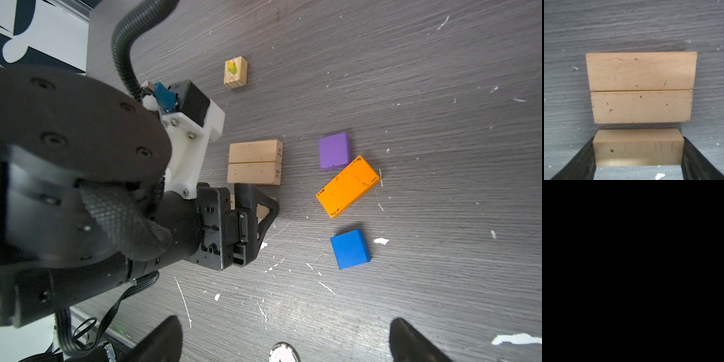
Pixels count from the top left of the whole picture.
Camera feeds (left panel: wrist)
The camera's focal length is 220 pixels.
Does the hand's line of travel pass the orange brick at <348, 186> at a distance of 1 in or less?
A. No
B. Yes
A
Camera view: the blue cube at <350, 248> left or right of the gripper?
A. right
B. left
A
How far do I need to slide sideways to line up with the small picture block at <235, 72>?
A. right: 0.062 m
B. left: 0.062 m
B
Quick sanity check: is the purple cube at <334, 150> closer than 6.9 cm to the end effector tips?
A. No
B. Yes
A
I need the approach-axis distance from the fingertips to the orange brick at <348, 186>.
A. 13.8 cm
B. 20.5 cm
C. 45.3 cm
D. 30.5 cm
A
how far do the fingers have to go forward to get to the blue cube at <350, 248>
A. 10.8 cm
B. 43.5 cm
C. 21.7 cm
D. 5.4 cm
A
